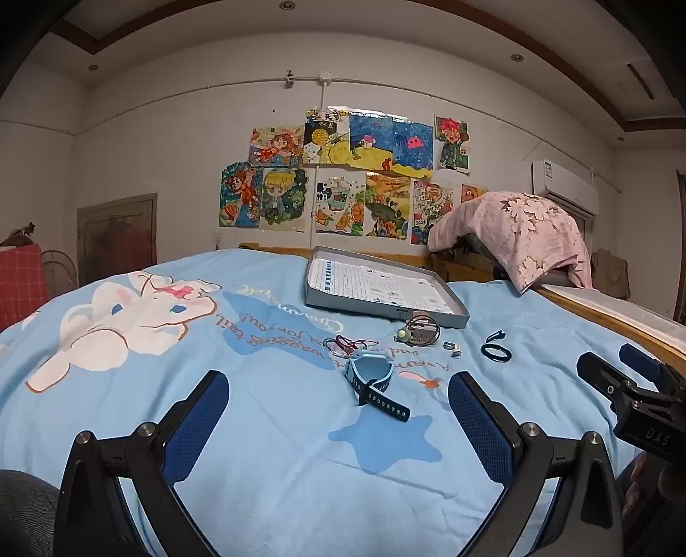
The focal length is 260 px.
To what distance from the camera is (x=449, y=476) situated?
159mm

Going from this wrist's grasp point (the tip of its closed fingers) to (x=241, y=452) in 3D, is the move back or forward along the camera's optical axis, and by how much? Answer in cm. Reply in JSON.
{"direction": "forward", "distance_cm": 3.5}

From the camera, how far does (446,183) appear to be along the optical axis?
138.4 centimetres

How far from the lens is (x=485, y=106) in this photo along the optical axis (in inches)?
48.88

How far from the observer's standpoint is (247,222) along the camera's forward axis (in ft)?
4.545

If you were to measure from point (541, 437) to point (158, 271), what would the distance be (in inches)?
24.54

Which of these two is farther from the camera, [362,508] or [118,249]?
[118,249]

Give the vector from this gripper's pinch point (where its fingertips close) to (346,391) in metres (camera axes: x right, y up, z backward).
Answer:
(0.008, -0.061, -0.132)

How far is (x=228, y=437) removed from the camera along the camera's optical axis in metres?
0.174

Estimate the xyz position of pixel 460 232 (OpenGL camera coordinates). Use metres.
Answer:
(0.536, 0.293, -1.058)

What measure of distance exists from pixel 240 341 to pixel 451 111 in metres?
1.771

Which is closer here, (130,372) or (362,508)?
(362,508)

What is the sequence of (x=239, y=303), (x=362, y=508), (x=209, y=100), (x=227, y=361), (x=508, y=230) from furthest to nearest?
(x=209, y=100) > (x=508, y=230) > (x=239, y=303) > (x=227, y=361) > (x=362, y=508)

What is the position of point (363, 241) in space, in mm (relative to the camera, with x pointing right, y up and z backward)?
(136, 320, -1453)

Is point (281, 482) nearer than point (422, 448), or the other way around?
point (281, 482)

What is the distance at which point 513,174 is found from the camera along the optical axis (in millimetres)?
1375

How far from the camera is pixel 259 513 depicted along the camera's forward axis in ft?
0.402

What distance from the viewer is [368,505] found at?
13.8cm

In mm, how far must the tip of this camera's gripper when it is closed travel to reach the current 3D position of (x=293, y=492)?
103

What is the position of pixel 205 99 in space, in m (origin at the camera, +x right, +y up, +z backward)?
(-0.845, 1.261, -1.152)

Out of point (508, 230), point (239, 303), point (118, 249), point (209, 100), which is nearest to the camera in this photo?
point (239, 303)

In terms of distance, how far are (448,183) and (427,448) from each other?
1562 millimetres

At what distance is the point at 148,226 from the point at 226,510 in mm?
1793

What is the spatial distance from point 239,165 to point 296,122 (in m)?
0.411

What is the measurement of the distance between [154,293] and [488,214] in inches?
40.74

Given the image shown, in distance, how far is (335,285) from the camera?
22.66 inches

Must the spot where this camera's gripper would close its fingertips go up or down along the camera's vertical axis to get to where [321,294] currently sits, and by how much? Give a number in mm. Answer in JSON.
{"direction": "up", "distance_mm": 43}
